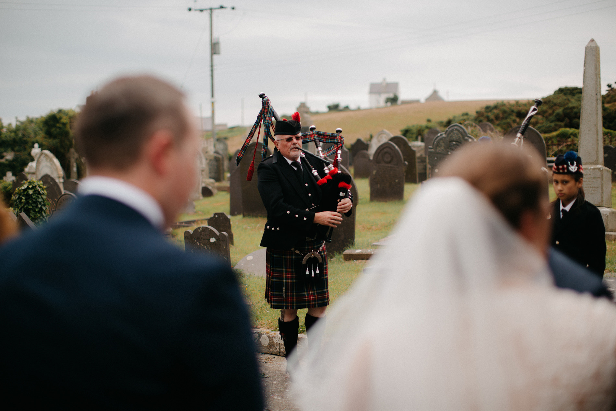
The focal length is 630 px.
How about the black knee-high sock at (x=289, y=334), does it exceed 0.28 m across? Yes or no?
no
